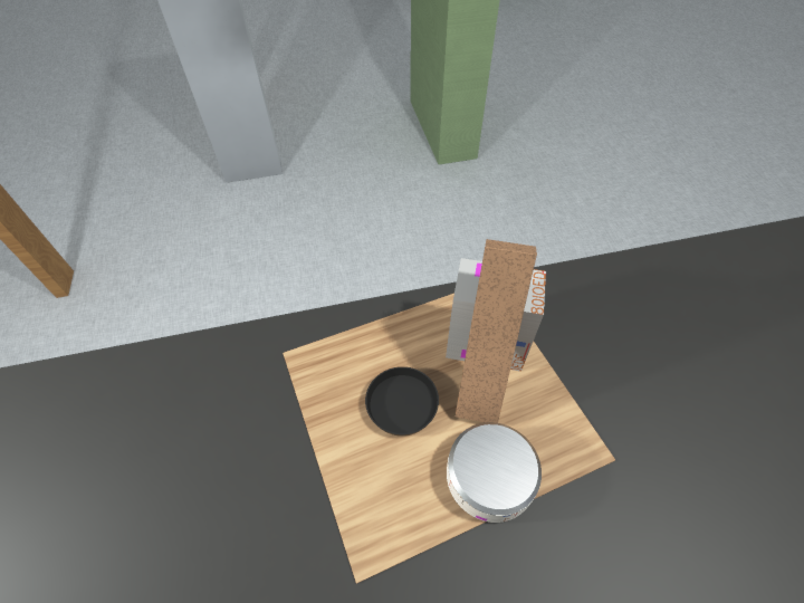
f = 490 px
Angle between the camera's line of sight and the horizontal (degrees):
53
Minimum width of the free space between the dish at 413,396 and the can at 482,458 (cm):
3.3
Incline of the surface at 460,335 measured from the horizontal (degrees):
90
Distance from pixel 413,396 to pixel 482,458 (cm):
10.4
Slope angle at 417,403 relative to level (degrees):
0
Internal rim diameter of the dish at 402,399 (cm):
7.4
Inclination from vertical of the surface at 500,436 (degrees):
90
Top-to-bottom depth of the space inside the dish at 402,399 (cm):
1.1
